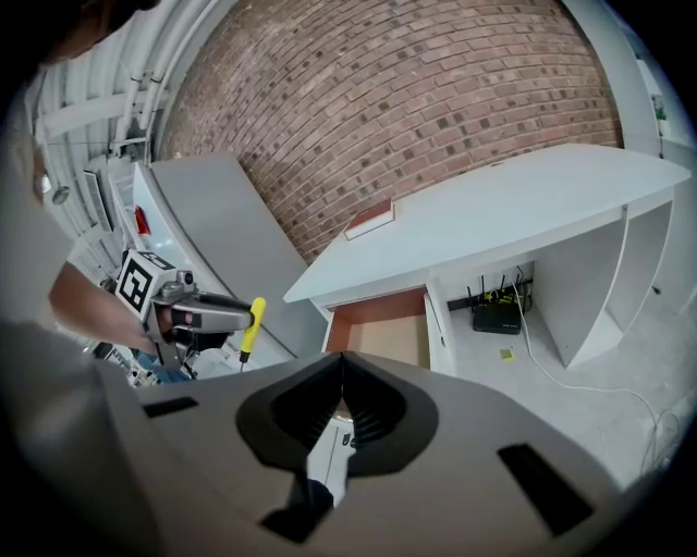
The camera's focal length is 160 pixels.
Work out whether pixel (240, 310) or the black box at (496, 317) is the more distant one. Answer in a sentence.
Answer:
The black box at (496, 317) is the farther one.
how far between the black box at (496, 317) and the drawer at (381, 333)
Report lengths in millimeters. Tell me briefly.
Answer:
Around 728 mm, point to point.
In this image, is pixel (320, 214) over 400 mm away from the camera?
Answer:
Yes.
